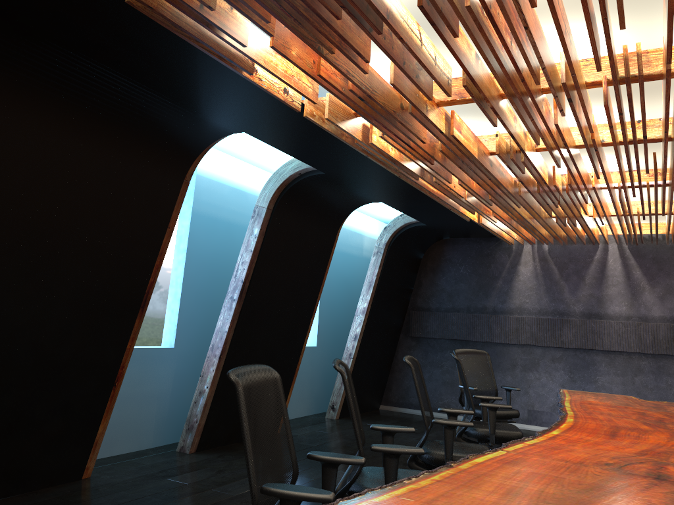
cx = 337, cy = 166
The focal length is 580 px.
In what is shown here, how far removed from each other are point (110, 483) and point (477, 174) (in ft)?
14.0

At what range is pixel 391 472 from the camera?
10.3 ft

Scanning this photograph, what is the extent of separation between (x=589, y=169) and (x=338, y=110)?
176 inches

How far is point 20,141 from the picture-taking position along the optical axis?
3994 millimetres

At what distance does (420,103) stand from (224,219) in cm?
435

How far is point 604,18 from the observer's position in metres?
2.73

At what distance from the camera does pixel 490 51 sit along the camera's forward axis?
3270mm

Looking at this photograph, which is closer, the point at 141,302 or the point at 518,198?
the point at 141,302

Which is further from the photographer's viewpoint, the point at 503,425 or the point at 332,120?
the point at 503,425

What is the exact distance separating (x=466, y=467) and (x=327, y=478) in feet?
2.23

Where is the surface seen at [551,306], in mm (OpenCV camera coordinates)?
(3501, 2292, 9434)

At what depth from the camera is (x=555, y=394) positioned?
29.8 feet

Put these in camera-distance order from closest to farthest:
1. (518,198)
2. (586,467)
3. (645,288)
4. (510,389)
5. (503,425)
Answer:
(586,467) → (503,425) → (518,198) → (510,389) → (645,288)

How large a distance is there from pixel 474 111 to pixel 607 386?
5.65 m

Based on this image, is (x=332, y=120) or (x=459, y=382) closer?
(x=332, y=120)

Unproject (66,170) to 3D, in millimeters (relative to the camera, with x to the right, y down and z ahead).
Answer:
(-2029, 35, 4324)

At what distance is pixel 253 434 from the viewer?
2.47 meters

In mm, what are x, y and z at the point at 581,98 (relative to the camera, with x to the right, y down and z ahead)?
(1538, -426, 3632)

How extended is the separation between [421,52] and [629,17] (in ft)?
5.42

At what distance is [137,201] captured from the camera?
493 cm

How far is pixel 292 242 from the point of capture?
7019 mm

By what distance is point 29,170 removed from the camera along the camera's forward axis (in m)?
4.08

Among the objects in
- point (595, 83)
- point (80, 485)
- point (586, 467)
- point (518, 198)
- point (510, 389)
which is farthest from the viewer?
point (510, 389)
